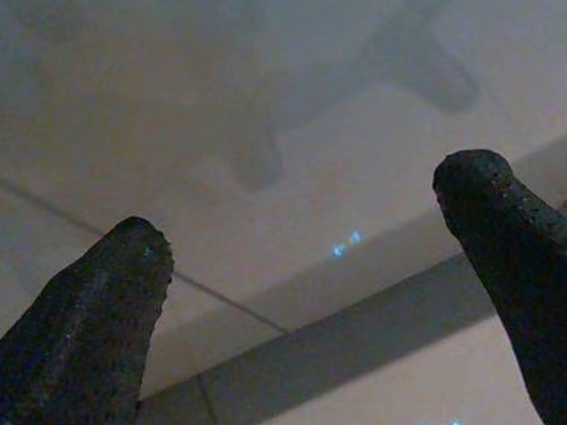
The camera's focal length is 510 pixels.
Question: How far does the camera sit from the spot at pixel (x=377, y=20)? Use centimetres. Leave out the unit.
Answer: 13.7

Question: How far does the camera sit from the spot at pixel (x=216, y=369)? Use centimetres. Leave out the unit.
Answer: 68.4

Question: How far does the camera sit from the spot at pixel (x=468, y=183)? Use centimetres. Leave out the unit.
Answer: 9.3

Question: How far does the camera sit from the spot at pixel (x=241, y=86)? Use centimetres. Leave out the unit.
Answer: 14.1

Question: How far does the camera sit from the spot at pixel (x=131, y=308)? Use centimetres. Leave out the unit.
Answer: 8.4

